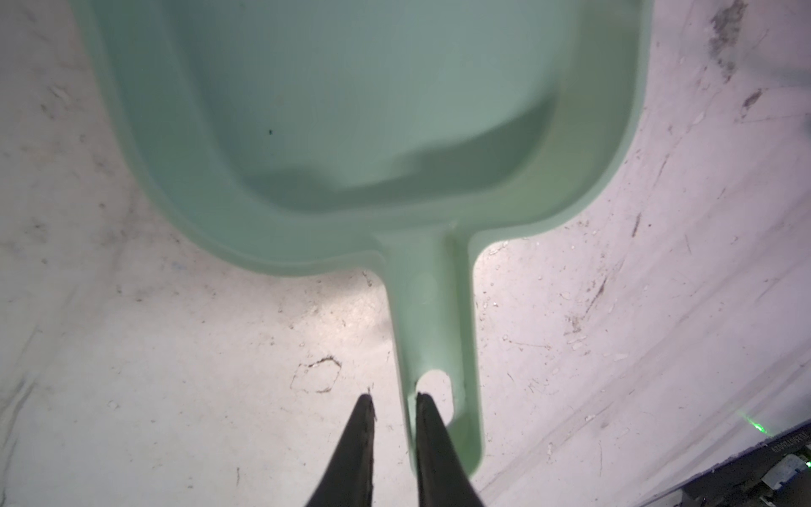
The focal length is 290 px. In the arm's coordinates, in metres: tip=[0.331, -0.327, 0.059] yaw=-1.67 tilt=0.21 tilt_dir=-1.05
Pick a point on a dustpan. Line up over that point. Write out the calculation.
Dustpan: pixel (373, 110)
Spot straight below the gripper: (380, 335)
Error right in the image ≈ -0.002 m
Error up in the image ≈ 0.088 m
Image right, in the arm's axes = (cos(yaw), sin(yaw)) = (cos(-1.67), sin(-1.67)) = (-0.099, -0.995)
Image up, in the arm's axes = (-sin(yaw), cos(yaw)) = (0.995, -0.099)
Move = error right × image right + error up × image up = -0.002 × (-0.099, -0.995) + 0.088 × (0.995, -0.099) = (0.088, -0.007) m
Goal = tip + move = (0.331, -0.327) + (0.088, -0.007) = (0.419, -0.334) m
Distance to move = √(0.088² + (-0.007)²) = 0.088 m
Already lined up (within 0.02 m)? 0.088 ≥ 0.02, so no
